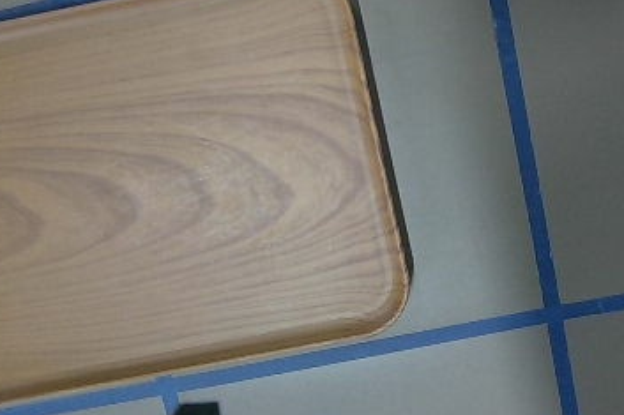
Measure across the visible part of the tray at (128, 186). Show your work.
True size ≈ 22.4 cm
Edge pixels: (80, 8), (155, 373)
Apparent size = √((155 - 80)² + (373 - 8)²) = 373 px
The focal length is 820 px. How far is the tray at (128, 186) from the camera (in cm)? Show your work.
Distance from the camera = focal length × true size / apparent size = 820 × 22.4 / 373 = 49.2 cm
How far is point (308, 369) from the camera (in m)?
0.50
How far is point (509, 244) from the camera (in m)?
0.48
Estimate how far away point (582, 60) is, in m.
0.46
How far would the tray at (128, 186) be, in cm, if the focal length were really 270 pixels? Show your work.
Distance from the camera = focal length × true size / apparent size = 270 × 22.4 / 373 = 16.2 cm
